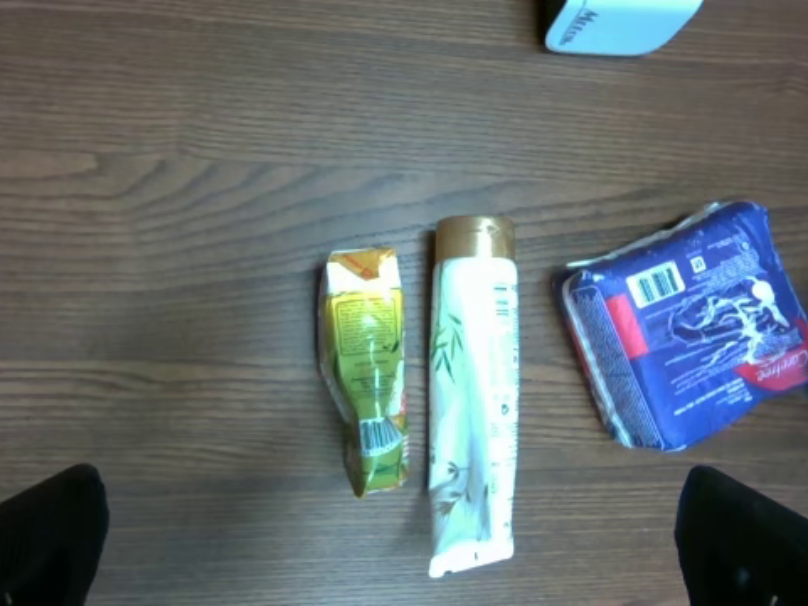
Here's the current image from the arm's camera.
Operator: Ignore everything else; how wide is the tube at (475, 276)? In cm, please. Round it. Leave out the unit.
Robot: 5
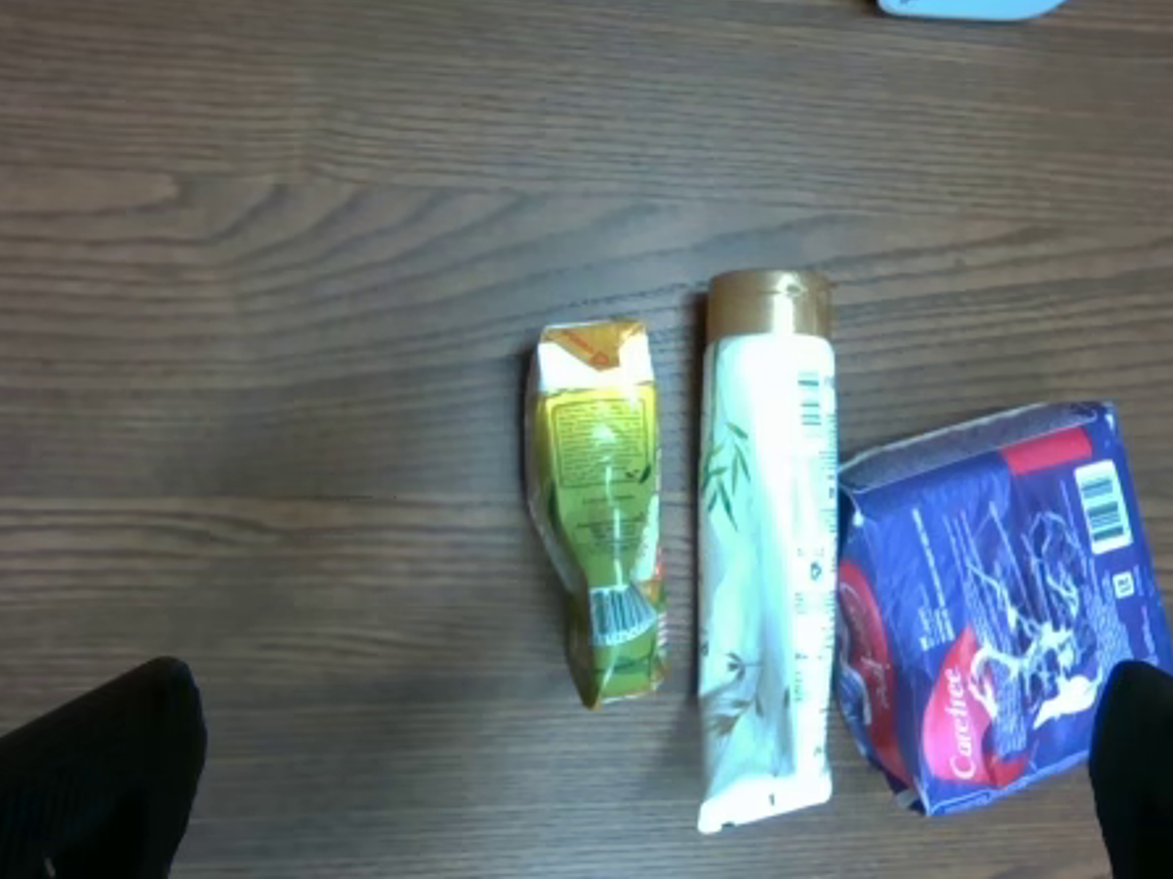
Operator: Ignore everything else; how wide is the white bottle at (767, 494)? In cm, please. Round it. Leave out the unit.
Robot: 5
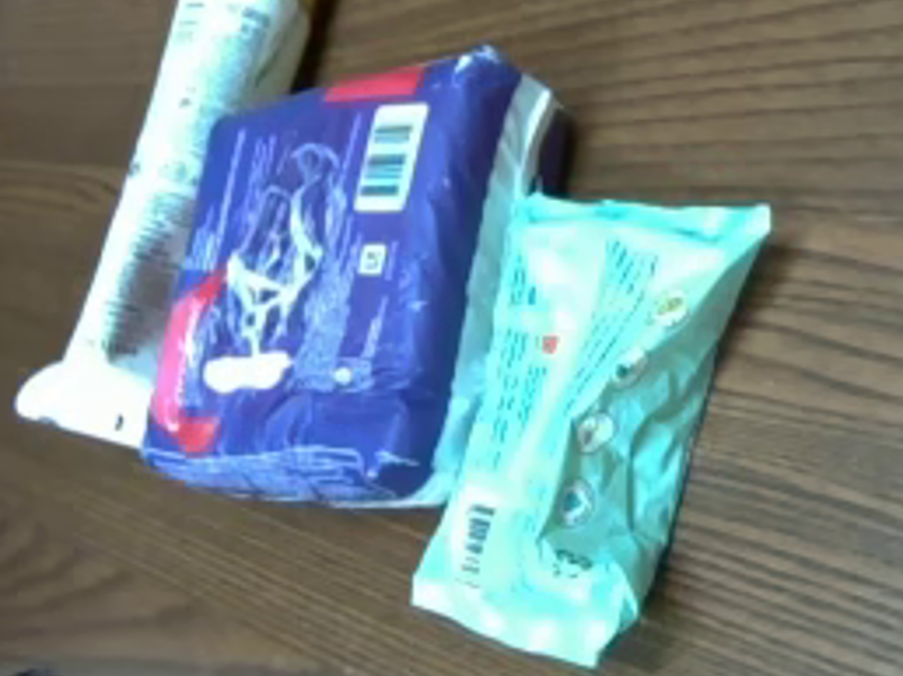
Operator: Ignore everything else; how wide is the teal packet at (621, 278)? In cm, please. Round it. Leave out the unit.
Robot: 6
